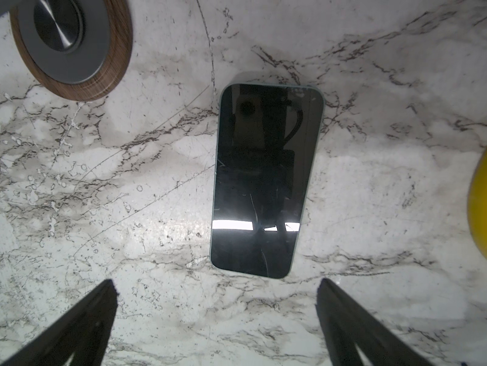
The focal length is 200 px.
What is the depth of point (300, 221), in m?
0.163
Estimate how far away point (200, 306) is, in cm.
20.7
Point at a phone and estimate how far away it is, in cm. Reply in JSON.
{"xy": [271, 117], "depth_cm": 14.3}
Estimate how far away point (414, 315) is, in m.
0.178
